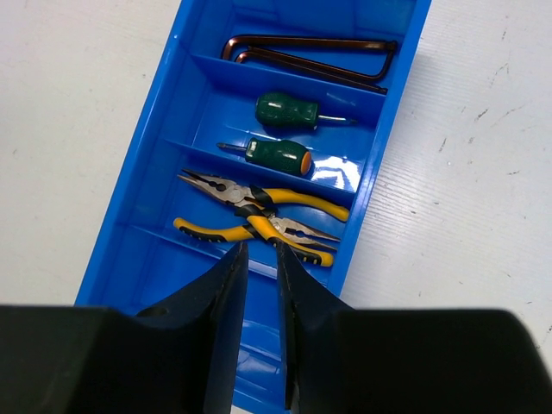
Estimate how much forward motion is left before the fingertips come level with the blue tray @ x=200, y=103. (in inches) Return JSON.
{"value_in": 8.8}
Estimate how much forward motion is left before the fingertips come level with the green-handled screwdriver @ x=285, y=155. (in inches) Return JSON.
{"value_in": 5.8}
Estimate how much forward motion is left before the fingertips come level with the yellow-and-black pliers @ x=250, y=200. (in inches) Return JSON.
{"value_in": 4.9}
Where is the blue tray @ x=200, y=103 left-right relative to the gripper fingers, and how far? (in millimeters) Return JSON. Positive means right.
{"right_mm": -73}
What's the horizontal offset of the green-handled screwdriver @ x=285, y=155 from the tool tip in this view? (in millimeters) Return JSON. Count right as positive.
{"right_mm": 13}
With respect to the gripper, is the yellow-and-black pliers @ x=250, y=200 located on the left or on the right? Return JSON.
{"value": "left"}
